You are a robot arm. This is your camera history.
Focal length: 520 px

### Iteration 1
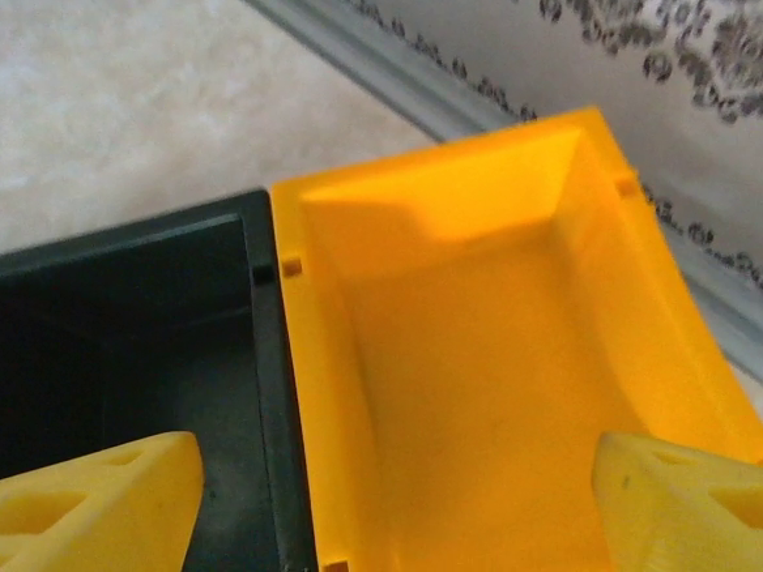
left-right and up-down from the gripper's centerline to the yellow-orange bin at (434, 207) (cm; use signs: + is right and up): 1.5, 0.6

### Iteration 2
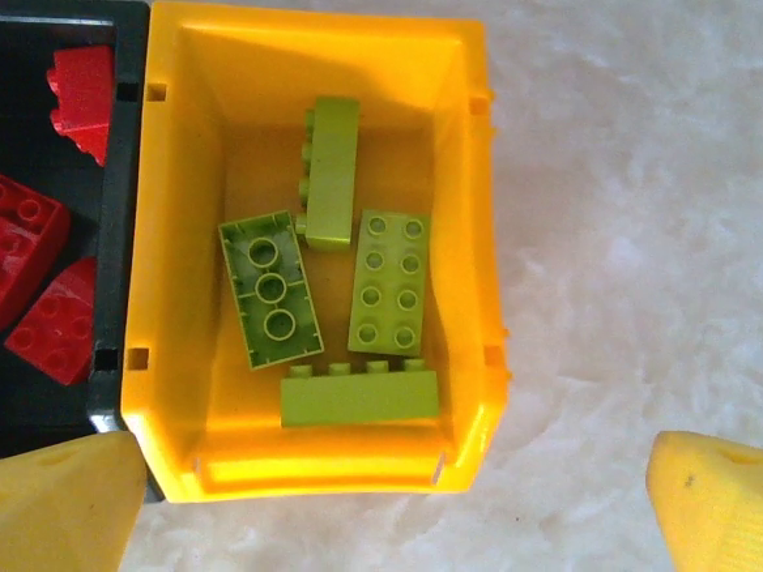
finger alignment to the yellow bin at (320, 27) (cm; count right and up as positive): -2.6, 6.9
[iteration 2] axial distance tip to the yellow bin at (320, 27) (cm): 13.2
